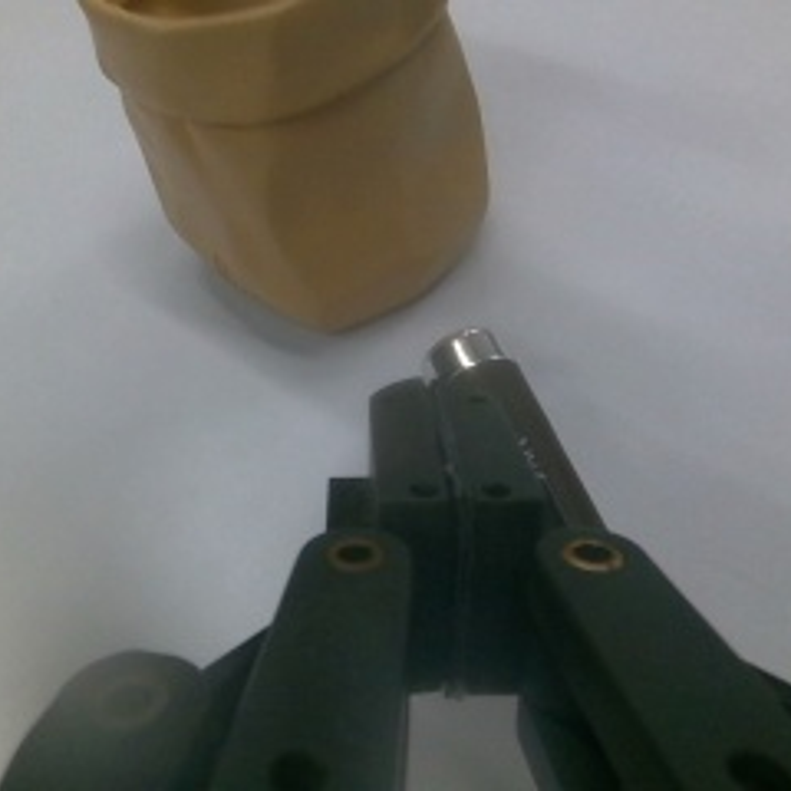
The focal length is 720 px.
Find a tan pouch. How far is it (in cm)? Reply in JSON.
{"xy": [301, 100], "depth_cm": 12.5}
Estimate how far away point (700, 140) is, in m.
0.19
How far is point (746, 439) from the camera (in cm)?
14.2
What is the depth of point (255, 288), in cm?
16.6
